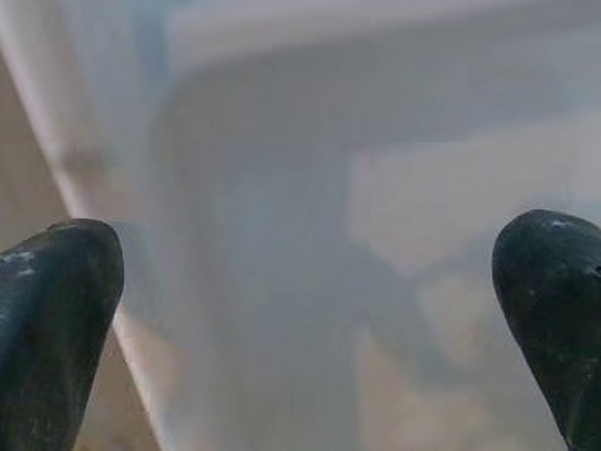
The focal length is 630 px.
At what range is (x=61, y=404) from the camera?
0.076 m

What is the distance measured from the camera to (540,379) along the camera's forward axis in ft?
0.298

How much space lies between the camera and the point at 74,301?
8.0 cm

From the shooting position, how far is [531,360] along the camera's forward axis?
94 millimetres

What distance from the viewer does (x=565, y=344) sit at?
0.084 metres

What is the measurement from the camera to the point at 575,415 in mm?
82

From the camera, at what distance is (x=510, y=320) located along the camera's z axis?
10.1 cm

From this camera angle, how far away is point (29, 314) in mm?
68

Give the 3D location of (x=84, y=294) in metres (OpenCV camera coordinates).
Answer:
(-0.029, 0.009, 0.084)

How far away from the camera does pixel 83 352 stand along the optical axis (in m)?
0.083
